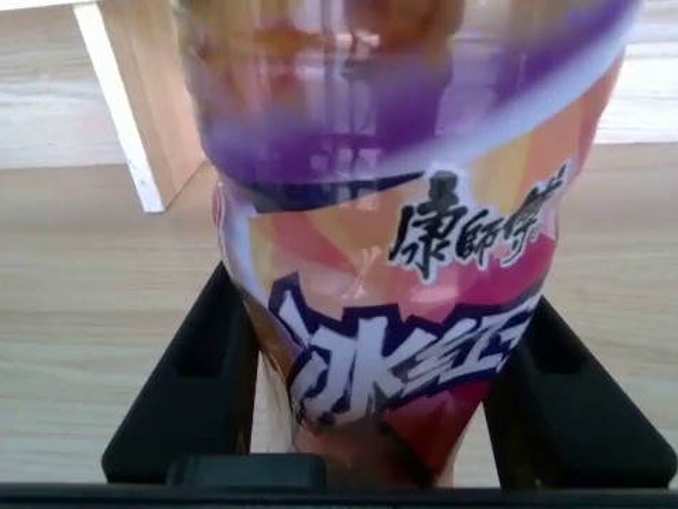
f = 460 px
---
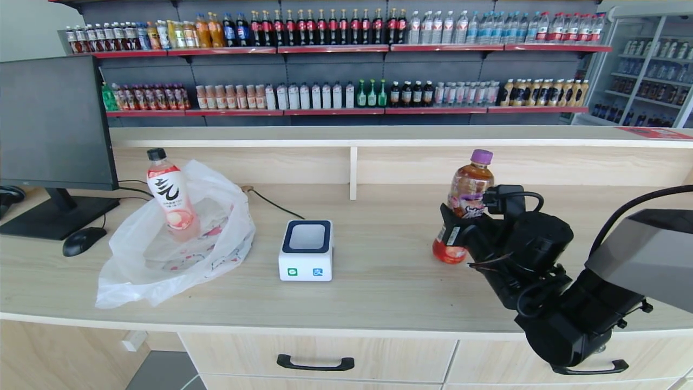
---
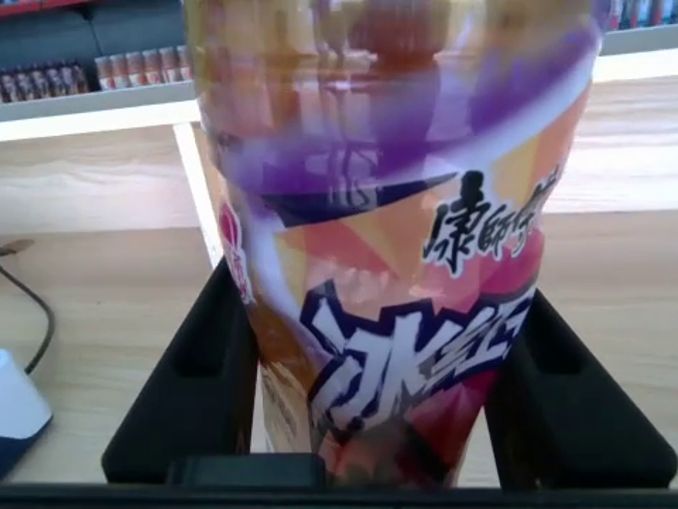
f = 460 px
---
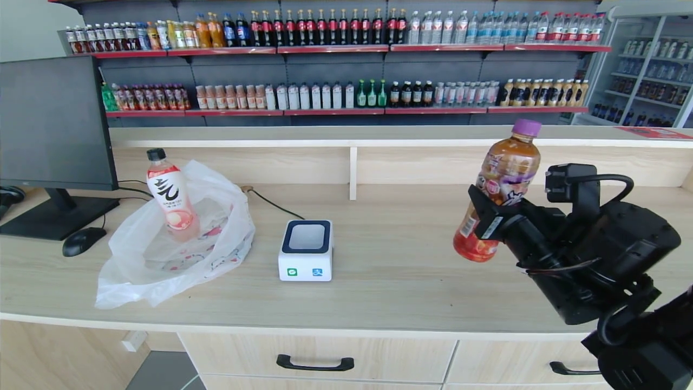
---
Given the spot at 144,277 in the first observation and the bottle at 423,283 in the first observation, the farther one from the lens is the spot at 144,277 in the first observation.
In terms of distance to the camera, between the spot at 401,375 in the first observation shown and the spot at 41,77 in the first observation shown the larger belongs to the spot at 41,77 in the first observation shown.
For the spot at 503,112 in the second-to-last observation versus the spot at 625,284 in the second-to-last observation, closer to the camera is the spot at 503,112 in the second-to-last observation.
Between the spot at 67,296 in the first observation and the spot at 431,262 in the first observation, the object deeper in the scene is the spot at 67,296 in the first observation.
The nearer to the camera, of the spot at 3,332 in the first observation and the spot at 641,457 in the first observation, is the spot at 641,457 in the first observation.
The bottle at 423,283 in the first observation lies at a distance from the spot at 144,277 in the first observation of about 265 millimeters.
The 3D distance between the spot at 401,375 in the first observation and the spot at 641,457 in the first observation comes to 36 millimeters.
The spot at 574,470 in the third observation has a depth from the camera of 65 millimeters.
